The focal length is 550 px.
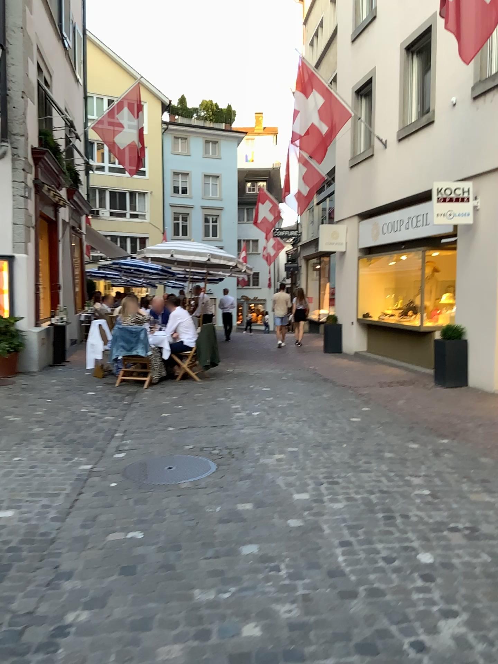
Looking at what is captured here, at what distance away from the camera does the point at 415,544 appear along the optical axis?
300 cm

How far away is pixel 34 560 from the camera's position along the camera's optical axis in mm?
2824

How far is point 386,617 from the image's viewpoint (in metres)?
2.32

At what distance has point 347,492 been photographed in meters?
3.76

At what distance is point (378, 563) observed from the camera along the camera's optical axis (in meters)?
2.79

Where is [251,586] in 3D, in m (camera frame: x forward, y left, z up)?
(2.56, -0.02, -1.22)

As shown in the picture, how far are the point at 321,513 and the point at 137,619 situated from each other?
4.68 feet

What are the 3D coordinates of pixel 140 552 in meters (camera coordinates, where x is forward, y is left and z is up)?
(2.90, 0.57, -1.20)

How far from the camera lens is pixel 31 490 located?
12.3ft

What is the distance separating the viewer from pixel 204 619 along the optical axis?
90.9 inches

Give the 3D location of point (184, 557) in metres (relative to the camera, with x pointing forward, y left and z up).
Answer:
(2.84, 0.33, -1.20)

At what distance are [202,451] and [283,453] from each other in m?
0.68

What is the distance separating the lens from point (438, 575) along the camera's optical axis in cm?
266

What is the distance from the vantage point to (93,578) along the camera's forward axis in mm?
2648

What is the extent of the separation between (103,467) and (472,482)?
2776 millimetres
